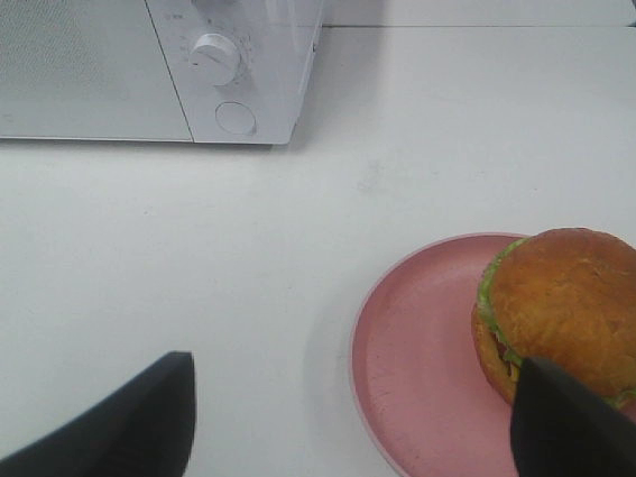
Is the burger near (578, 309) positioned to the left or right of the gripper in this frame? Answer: Right
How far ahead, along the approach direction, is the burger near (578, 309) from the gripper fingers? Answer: 16.0 centimeters
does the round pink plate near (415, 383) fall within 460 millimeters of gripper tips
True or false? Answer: True
